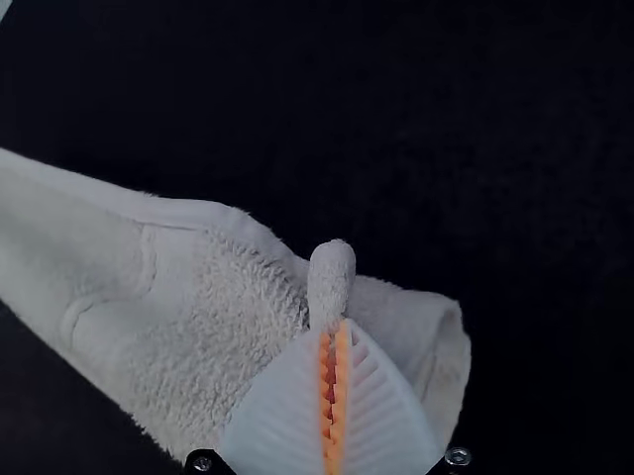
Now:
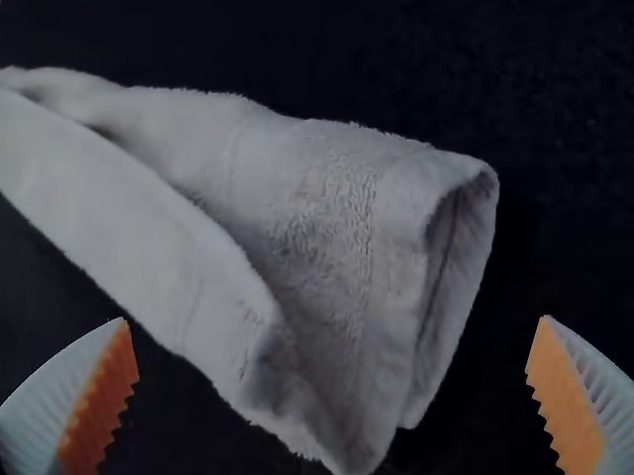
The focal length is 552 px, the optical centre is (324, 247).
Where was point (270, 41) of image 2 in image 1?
[251, 200]
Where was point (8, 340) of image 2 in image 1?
out of view
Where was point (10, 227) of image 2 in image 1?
out of view
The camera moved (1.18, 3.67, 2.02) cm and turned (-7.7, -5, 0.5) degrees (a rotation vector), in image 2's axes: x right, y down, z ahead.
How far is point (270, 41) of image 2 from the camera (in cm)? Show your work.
In image 1: (251, 200)
Lens distortion: too large to triangulate
Estimated depth ~ 22.7 cm
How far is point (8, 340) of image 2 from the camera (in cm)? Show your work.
In image 1: out of view, so can't triangulate
Estimated depth ~ 33.8 cm
